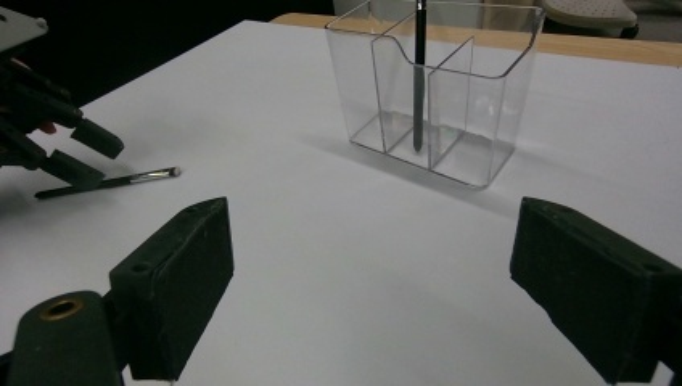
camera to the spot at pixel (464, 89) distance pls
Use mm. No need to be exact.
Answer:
199
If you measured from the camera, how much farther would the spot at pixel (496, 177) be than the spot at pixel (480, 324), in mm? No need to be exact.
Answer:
70
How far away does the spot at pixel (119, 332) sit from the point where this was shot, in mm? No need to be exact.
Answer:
62
